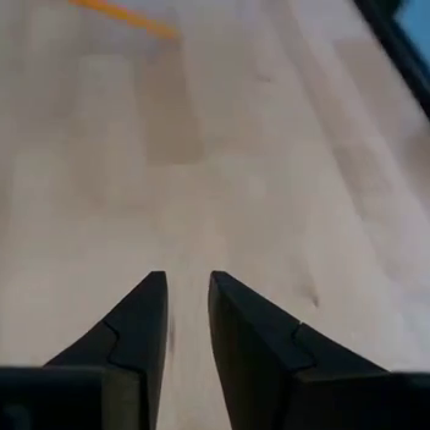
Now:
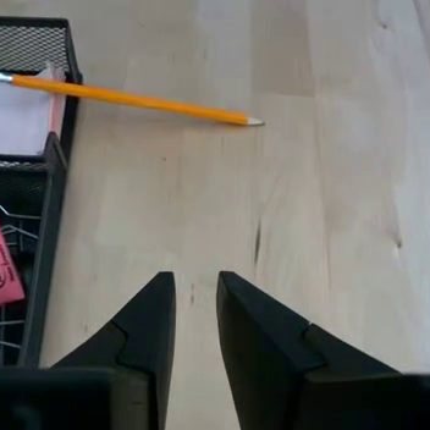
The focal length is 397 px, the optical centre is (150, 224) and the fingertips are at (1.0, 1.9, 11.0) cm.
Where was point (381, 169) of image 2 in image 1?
[284, 223]
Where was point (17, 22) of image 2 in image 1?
out of view
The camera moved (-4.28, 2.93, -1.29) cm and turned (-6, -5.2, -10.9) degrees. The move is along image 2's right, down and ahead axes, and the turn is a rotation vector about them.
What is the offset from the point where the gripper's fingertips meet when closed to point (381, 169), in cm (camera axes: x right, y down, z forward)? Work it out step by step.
Same point in image 1: (284, 223)
Lens distortion: small
With the camera's turn undone = (284, 223) rotated by (6, 5.2, 10.9) degrees = (327, 211)
Disparity in x = 327 − 381 = -54 px
Pixels from centre = 327 − 150 = 177 px
Depth = (focal length × move right − pixels from centre × move ahead) / disparity = (397 × (-4.28) − 177 × (-1.29)) / (-54) = (-1699.16 − (-228.33)) / (-54) = -1470.83 / (-54) = 27.2 cm
Right of the camera ≈ 16.0 cm
Down from the camera ≈ -3.8 cm
Offset = (right, down, depth) − fingertips = (16.0, -3.8, 27.2) − (1.0, 1.9, 11.0) = (15.0, -5.7, 16.2) cm
Between the fingers? no
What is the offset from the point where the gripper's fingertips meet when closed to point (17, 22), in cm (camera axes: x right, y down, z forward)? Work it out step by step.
Same point in image 1: out of view, so can't triangulate
Depth by eye ≈ 25.4 cm
Right of the camera = (x − centre x) × depth / focal length = (17 − 150) × 25.4 / 397 = -8.5 cm
Down from the camera = (y − centre y) × depth / focal length = (22 − 224) × 25.4 / 397 = -12.9 cm
Offset = (right, down, depth) − fingertips = (-8.5, -12.9, 25.4) − (1.0, 1.9, 11.0) = (-9.5, -14.8, 14.4) cm
Between the fingers? no
